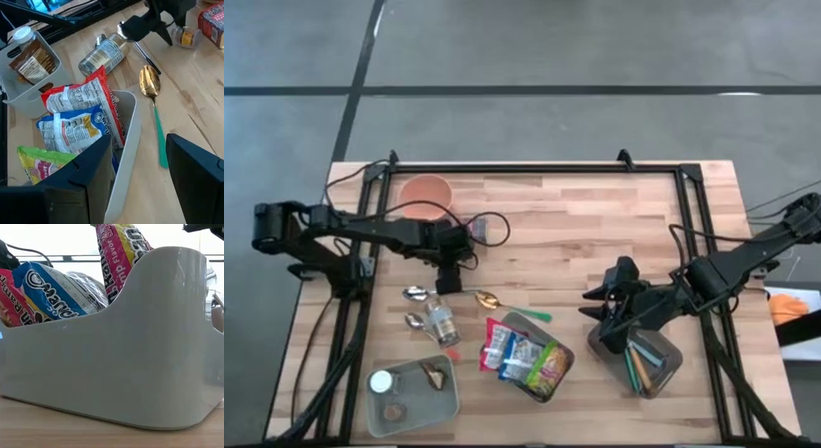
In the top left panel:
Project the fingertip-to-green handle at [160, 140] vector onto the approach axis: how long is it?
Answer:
212 millimeters
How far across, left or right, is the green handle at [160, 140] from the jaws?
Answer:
right: 52 millimeters
